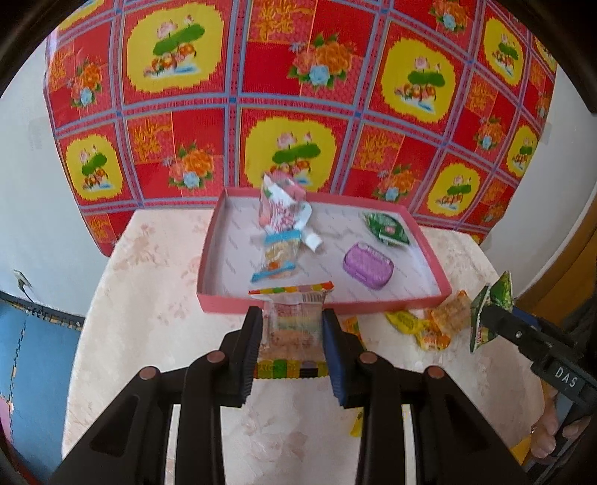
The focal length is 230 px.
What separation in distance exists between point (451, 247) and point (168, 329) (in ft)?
1.415

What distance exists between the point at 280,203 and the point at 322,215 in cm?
11.1

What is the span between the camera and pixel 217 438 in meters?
0.047

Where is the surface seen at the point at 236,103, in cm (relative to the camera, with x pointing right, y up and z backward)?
(-5.8, 16.8, -21.1)

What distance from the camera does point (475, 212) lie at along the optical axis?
0.348m

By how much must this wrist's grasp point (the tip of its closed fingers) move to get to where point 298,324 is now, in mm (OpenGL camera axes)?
(5, 0, 21)

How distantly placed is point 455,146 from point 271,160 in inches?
10.97

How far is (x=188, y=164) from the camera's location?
25.8 centimetres

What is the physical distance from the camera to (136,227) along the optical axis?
26.1 centimetres

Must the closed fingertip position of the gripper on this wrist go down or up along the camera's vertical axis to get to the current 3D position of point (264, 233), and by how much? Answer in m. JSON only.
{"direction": "up", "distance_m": 0.061}

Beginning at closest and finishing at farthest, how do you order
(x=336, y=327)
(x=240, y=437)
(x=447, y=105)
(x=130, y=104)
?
(x=336, y=327) → (x=240, y=437) → (x=130, y=104) → (x=447, y=105)

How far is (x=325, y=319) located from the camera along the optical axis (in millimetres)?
107

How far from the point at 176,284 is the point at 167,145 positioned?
6.74 inches

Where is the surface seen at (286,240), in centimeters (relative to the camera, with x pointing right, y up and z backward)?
(-0.3, 1.5, -24.4)

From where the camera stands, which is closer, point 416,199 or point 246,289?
point 246,289

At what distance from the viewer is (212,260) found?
0.786ft

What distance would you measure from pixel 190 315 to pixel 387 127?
0.316m

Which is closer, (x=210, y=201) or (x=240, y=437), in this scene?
(x=240, y=437)

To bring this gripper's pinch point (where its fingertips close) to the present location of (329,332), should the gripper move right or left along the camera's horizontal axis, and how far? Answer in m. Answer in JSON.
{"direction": "right", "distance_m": 0.018}

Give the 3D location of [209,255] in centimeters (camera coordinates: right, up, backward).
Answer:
(-8.4, -0.1, -23.1)

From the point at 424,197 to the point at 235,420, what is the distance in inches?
15.58

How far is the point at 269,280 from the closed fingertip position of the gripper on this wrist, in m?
0.110

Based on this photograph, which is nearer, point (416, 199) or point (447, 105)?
point (447, 105)

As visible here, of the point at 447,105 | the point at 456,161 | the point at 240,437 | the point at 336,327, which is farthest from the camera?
the point at 456,161

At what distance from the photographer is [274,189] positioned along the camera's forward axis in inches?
9.38

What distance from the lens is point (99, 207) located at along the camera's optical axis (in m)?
0.273

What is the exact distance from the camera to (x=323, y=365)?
108 mm
